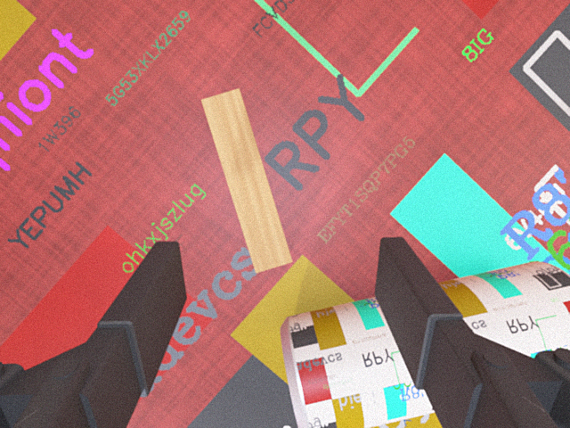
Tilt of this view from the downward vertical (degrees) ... 4
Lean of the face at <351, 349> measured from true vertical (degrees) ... 51
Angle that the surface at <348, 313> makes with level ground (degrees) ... 78
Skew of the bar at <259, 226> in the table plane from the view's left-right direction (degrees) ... 73
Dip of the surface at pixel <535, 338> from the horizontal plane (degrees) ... 15
